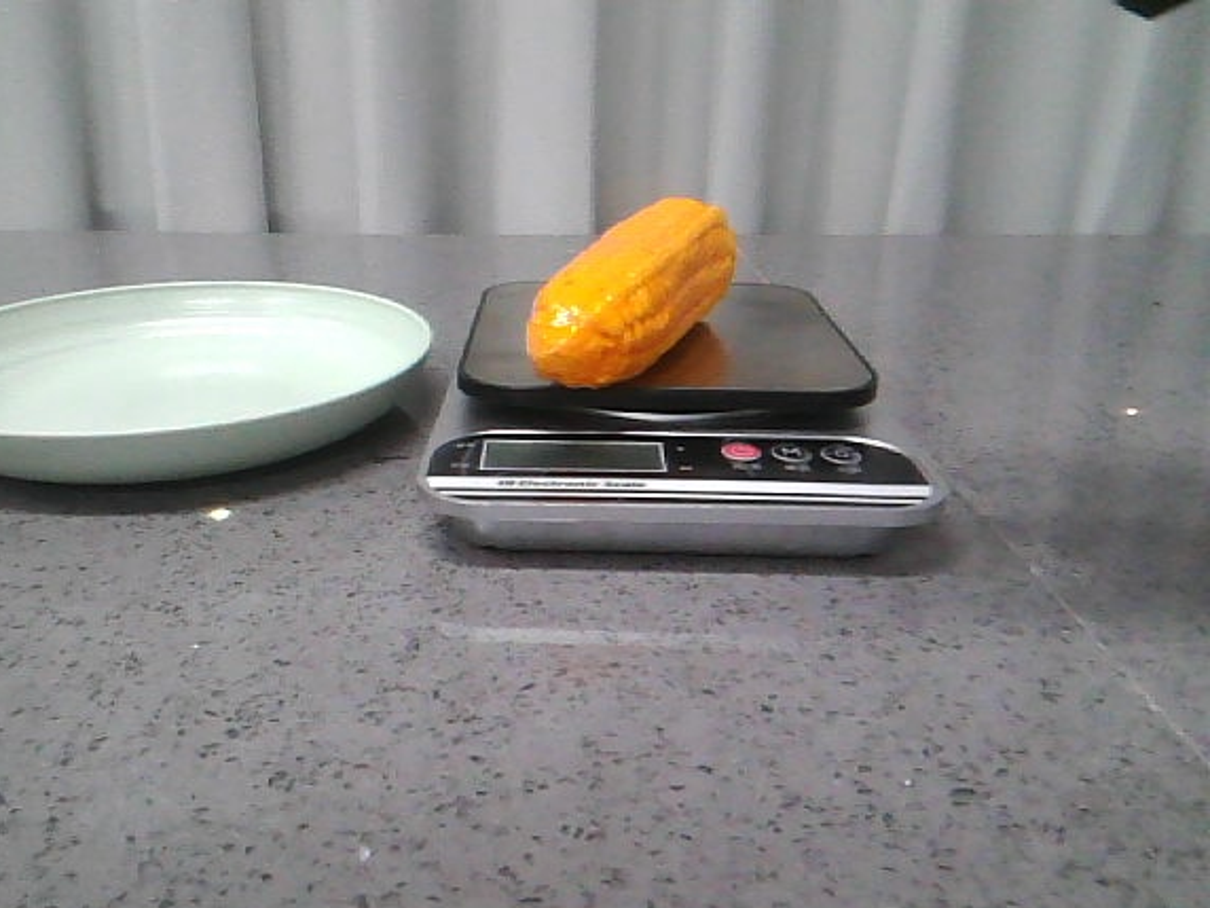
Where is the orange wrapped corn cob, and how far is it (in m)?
(631, 288), 0.310 m
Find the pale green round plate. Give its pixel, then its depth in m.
(30, 388), 0.425 m
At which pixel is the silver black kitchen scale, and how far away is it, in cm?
(669, 403), 32.3 cm
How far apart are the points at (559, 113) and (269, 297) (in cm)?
33.7
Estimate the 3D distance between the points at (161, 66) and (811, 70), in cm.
46.8
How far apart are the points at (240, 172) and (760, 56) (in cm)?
37.7
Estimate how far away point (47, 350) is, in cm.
45.0
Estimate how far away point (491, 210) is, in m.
0.794
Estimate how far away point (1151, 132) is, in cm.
73.6
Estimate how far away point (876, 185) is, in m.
0.803
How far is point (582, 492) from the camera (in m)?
0.289
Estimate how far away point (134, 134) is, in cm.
80.0
